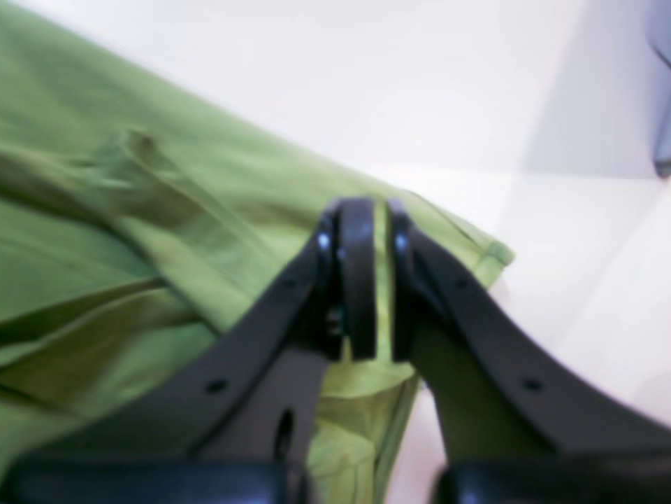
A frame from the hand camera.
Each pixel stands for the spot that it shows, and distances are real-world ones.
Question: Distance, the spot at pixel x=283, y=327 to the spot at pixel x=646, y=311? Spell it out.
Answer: thirty-six centimetres

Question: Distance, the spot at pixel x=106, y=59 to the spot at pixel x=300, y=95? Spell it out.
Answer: nine centimetres

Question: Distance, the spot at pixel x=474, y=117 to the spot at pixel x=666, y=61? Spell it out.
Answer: twenty-five centimetres

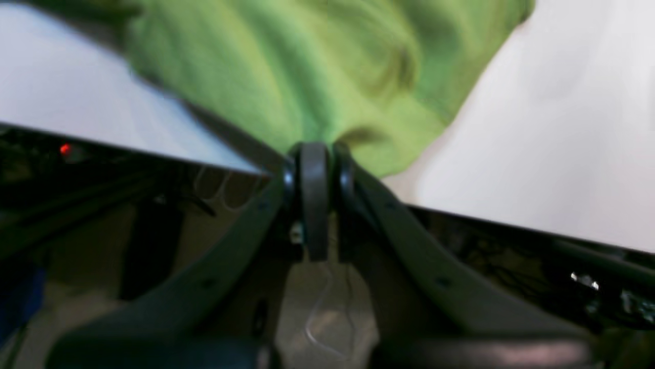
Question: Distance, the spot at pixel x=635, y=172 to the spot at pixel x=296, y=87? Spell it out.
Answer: thirty-four centimetres

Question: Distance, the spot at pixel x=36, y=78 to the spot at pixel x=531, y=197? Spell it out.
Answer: thirty-three centimetres

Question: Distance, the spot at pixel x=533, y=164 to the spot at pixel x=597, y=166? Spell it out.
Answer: eight centimetres

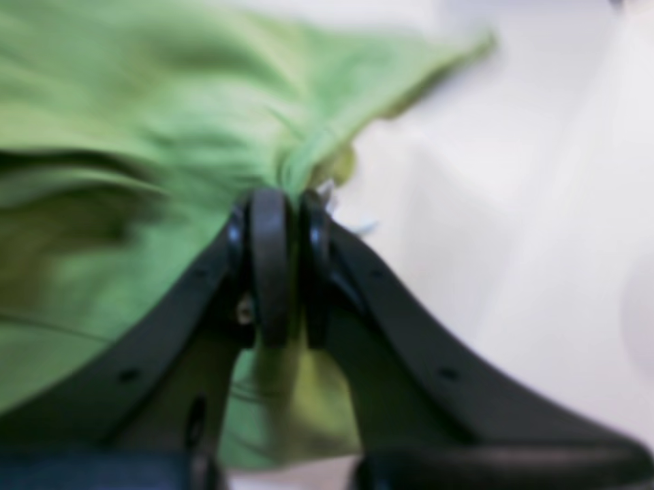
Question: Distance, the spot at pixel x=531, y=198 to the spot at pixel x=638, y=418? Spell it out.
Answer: eighteen centimetres

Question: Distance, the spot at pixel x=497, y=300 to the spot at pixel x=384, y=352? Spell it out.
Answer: twenty centimetres

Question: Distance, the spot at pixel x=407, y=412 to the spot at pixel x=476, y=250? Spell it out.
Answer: nineteen centimetres

